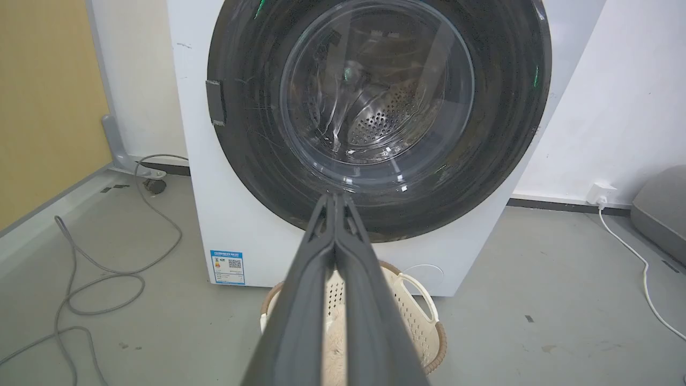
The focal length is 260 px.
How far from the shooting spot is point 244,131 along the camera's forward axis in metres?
0.409

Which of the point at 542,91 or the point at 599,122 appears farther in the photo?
the point at 599,122

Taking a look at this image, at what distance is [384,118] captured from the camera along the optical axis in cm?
49.3

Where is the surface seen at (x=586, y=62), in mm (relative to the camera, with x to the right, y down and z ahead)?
(874, -448, 895)

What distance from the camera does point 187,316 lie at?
0.591 meters

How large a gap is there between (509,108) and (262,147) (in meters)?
0.395

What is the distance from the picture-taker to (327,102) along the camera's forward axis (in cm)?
46.3

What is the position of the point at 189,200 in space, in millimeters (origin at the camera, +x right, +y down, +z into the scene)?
(-558, 51, 949)

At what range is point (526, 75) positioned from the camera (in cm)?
36.3

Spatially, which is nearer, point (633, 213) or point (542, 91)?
point (542, 91)

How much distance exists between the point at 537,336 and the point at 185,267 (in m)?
0.947

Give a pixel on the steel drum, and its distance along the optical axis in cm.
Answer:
[387,118], 49.2 cm

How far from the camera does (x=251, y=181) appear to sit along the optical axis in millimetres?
451

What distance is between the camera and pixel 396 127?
501mm

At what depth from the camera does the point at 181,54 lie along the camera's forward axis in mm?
370

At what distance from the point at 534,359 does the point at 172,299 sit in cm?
87.6

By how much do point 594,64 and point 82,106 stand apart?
1.757m

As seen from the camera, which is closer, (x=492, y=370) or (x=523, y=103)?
(x=523, y=103)
